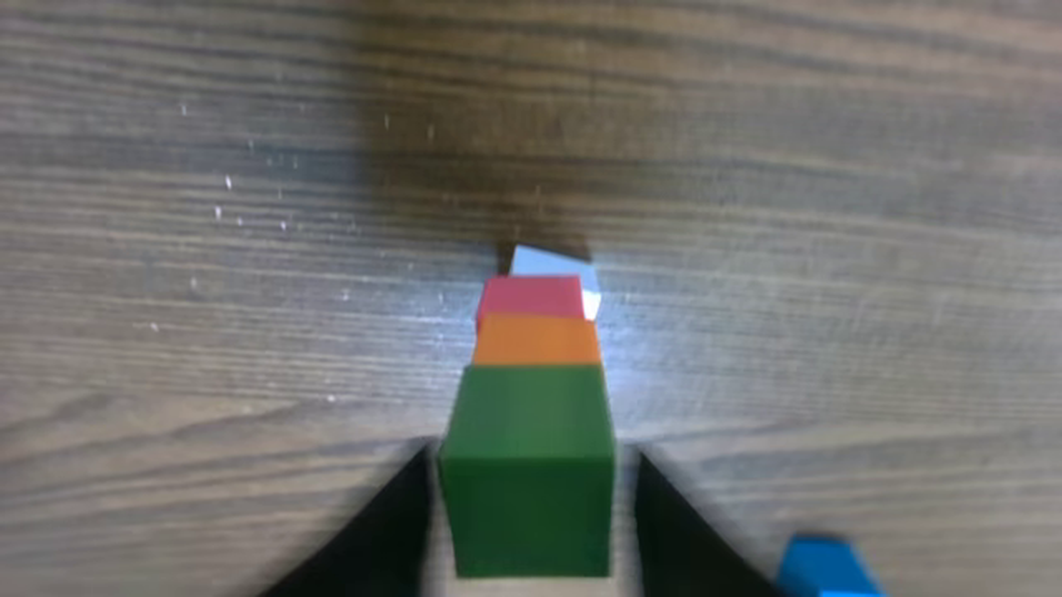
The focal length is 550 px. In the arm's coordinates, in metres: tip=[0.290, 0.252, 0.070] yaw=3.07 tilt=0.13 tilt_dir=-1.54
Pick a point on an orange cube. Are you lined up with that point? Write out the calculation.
Orange cube: at (535, 340)
Going straight down, the gripper lands at: (530, 470)
Offset right in the picture: about 0.000 m
Offset up in the picture: about 0.016 m
Picture right, in the arm's axes = (cos(yaw), sin(yaw)) = (cos(3.07), sin(3.07)) = (-0.997, 0.072)
Picture up, in the arm's axes = (-sin(yaw), cos(yaw)) = (-0.072, -0.997)
Move = offset right * picture right + offset up * picture up = 0.000 * (-0.997, 0.072) + 0.016 * (-0.072, -0.997) = (-0.001, -0.016) m
New position = tip + move = (0.290, 0.252) + (-0.001, -0.016) = (0.289, 0.236) m
Distance to move = sqrt((-0.001)^2 + (-0.016)^2) = 0.016 m
Lined up (within 0.02 m)? 0.016 < 0.02, so yes
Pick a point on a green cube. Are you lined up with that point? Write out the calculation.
Green cube: at (528, 448)
Going straight down, the gripper lands at: (530, 470)
Offset right in the picture: about 0.000 m
Offset up in the picture: about 0.015 m
Picture right, in the arm's axes = (cos(yaw), sin(yaw)) = (cos(3.07), sin(3.07)) = (-0.997, 0.072)
Picture up, in the arm's axes = (-sin(yaw), cos(yaw)) = (-0.072, -0.997)
Move = offset right * picture right + offset up * picture up = 0.000 * (-0.997, 0.072) + 0.015 * (-0.072, -0.997) = (-0.001, -0.015) m
New position = tip + move = (0.290, 0.252) + (-0.001, -0.015) = (0.289, 0.237) m
Distance to move = sqrt((-0.001)^2 + (-0.015)^2) = 0.015 m
Lined up (within 0.02 m)? 0.015 < 0.02, so yes
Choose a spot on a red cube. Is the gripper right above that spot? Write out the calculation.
Red cube: at (531, 302)
Going straight down, the gripper lands at: (530, 470)
Offset right in the picture: about -0.001 m
Offset up in the picture: about 0.018 m
Picture right, in the arm's axes = (cos(yaw), sin(yaw)) = (cos(3.07), sin(3.07)) = (-0.997, 0.072)
Picture up, in the arm's axes = (-sin(yaw), cos(yaw)) = (-0.072, -0.997)
Move = offset right * picture right + offset up * picture up = -0.001 * (-0.997, 0.072) + 0.018 * (-0.072, -0.997) = (0.000, -0.018) m
New position = tip + move = (0.290, 0.252) + (0.000, -0.018) = (0.290, 0.234) m
Distance to move = sqrt(0.000^2 + (-0.018)^2) = 0.018 m
Lined up (within 0.02 m)? 0.018 < 0.02, so yes
